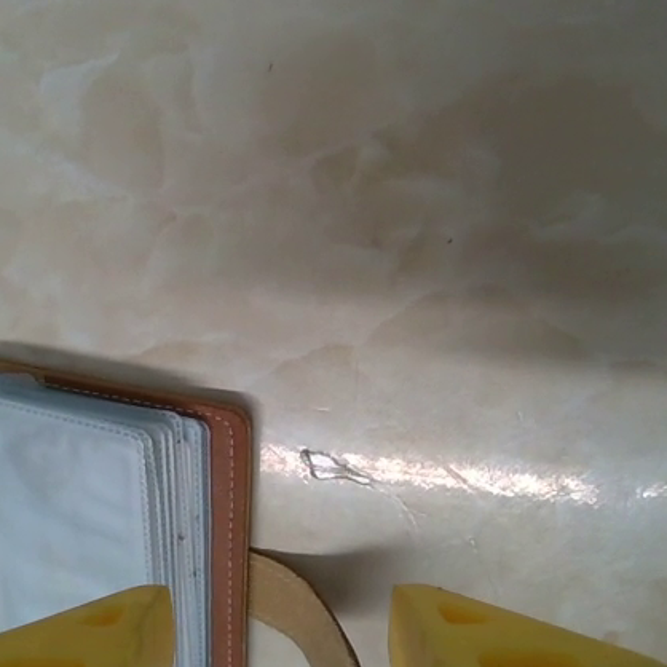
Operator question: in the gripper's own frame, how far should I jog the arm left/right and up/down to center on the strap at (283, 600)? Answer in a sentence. It's 0.1 centimeters to the right and 5.1 centimeters down in the gripper's frame.
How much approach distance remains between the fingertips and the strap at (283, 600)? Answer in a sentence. Counting only the direction the gripper points, the strap at (283, 600) is ahead of the jaw tips by 5.3 centimeters.
